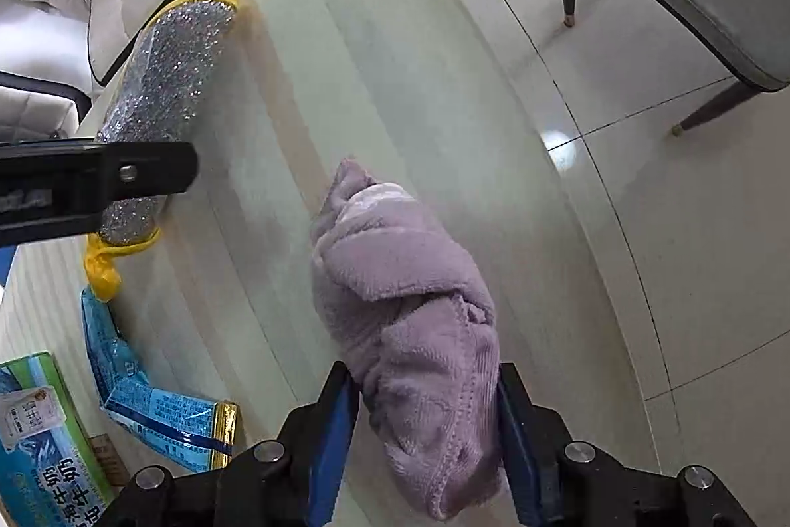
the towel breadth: 4.6 cm.
